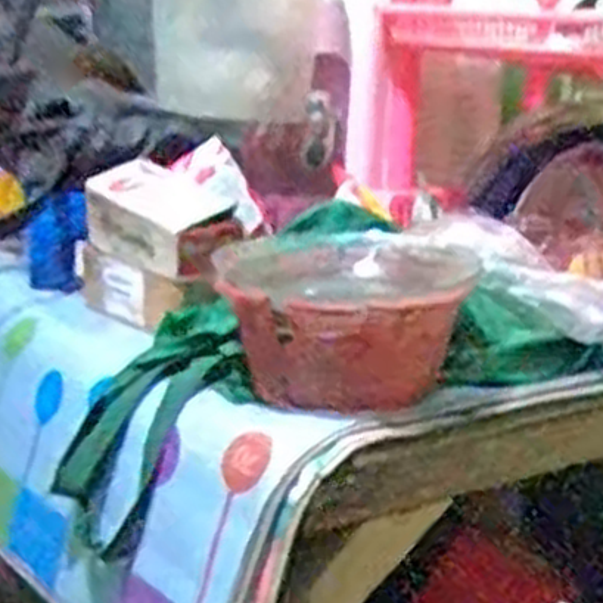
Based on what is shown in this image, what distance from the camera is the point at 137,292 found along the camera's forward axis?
1113 millimetres

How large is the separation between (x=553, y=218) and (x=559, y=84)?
9.16 inches

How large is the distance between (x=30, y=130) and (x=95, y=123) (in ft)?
0.304

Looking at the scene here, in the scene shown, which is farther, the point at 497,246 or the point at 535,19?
the point at 535,19

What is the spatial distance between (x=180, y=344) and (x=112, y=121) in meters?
0.337

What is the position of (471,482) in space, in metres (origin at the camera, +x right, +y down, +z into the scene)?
(0.138, 0.148, 0.903)

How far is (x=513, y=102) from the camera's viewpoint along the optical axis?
1375 millimetres

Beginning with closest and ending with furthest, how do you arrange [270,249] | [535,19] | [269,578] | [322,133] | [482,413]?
[269,578] → [482,413] → [270,249] → [535,19] → [322,133]

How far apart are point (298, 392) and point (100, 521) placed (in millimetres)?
217

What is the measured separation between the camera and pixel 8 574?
119.2 cm

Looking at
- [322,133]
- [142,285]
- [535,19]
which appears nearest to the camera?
[142,285]

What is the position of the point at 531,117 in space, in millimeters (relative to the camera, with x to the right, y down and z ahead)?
(259, -207, 1268)

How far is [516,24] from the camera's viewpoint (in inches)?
49.09

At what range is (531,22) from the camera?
1.247 m

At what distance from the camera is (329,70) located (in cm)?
133.4

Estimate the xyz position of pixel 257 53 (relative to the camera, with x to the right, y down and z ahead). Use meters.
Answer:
(-0.047, -0.273, 1.279)

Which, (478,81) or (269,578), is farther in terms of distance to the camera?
(478,81)

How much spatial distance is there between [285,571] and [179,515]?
4.70 inches

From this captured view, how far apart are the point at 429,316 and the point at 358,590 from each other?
0.214m

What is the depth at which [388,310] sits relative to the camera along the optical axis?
0.809 metres

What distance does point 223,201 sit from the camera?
3.581 ft

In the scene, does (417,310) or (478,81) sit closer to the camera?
(417,310)

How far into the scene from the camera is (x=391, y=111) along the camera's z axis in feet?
4.303
